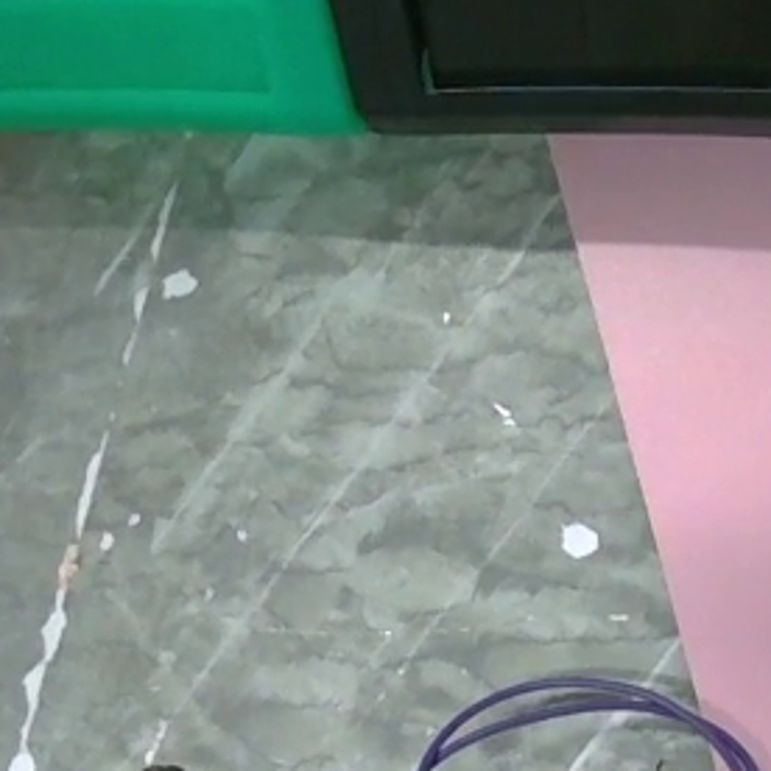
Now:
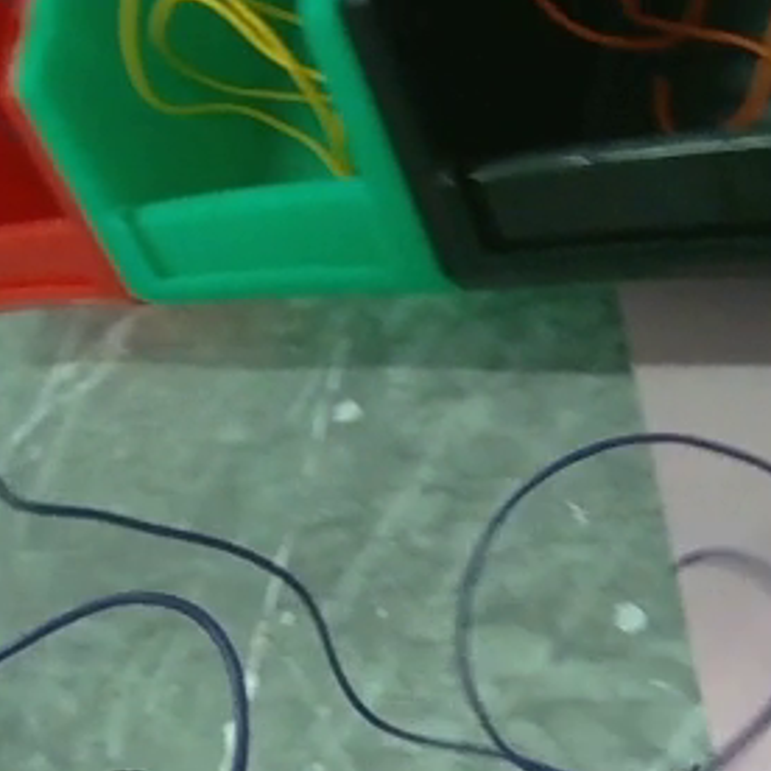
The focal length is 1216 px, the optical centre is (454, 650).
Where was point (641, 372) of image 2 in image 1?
[584, 250]
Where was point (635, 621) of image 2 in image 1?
[586, 544]
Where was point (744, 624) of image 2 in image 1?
[729, 548]
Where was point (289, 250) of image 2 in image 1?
[128, 63]
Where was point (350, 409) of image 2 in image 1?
[183, 281]
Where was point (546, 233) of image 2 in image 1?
[505, 64]
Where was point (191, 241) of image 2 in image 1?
out of view
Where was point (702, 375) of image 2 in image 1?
[664, 257]
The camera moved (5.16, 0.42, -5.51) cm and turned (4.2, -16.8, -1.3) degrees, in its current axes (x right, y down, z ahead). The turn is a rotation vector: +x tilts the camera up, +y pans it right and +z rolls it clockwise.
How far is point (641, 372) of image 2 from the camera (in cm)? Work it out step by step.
Same point in image 1: (584, 250)
Lens distortion: small
Corrected for the turn = (584, 250) rotated by (-4.2, 16.8, 1.3) degrees = (969, 327)
Shift in x = 969 − 641 = 328 px
Pixels from centre = 969 − 454 = 515 px
Depth = (focal length × move right − pixels from centre × move ahead) ÷ shift = (1216 × 5.16 − 515 × (-5.51)) ÷ 328 = (6274.56 − (-2837.65)) ÷ 328 = 9112.21 ÷ 328 = 27.8 cm
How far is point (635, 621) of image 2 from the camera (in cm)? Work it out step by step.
Same point in image 1: (586, 544)
Lens distortion: small
Corrected for the turn = (586, 544) rotated by (-4.2, 16.8, 1.3) degrees = (970, 637)
Shift in x = 970 − 635 = 335 px
Pixels from centre = 970 − 454 = 516 px
Depth = (focal length × move right − pixels from centre × move ahead) ÷ shift = (1216 × 5.16 − 516 × (-5.51)) ÷ 335 = (6274.56 − (-2843.16)) ÷ 335 = 9117.72 ÷ 335 = 27.2 cm
